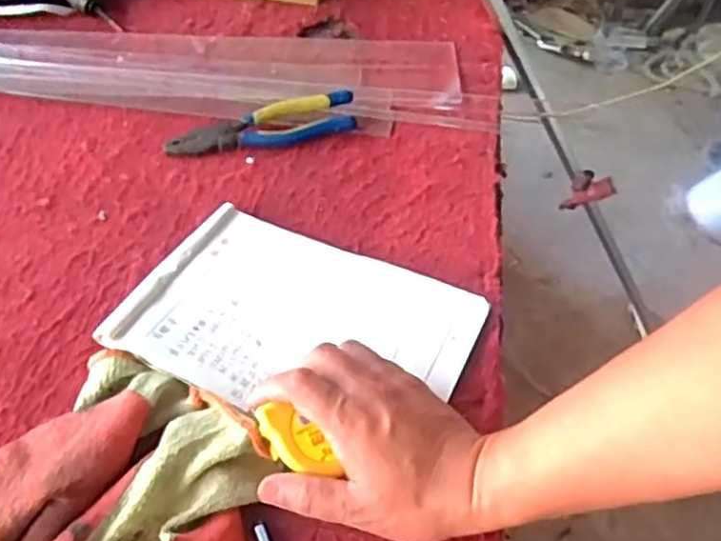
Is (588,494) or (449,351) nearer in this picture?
(588,494)

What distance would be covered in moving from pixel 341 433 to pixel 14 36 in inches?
27.84

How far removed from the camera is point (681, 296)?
5.678 feet

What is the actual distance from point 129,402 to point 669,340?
0.353 metres

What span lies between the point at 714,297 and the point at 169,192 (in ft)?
1.628

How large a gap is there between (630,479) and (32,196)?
1.886 ft

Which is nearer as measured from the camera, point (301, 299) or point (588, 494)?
point (588, 494)

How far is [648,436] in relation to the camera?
1.258 ft

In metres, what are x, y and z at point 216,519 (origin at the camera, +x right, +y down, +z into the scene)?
(-0.093, 0.161, 0.465)

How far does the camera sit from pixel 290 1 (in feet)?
3.165

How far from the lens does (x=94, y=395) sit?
523 millimetres

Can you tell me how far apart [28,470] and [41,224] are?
0.271 meters

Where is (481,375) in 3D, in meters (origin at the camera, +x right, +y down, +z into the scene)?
(0.093, 0.081, 0.561)

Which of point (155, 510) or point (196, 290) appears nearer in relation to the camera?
point (155, 510)

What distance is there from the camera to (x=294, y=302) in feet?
1.969

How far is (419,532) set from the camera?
0.452m

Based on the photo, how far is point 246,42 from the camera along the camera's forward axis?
34.00 inches

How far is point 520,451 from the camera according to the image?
42.8 centimetres

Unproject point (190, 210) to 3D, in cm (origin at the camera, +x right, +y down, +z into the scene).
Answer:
(-16.1, -5.7, 68.3)

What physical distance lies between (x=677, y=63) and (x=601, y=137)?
52.9 cm

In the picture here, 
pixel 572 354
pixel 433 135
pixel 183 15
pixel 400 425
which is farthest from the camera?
pixel 572 354

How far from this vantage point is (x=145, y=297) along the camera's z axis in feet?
1.892

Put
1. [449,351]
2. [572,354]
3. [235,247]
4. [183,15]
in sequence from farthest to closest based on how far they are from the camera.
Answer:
[572,354], [183,15], [235,247], [449,351]
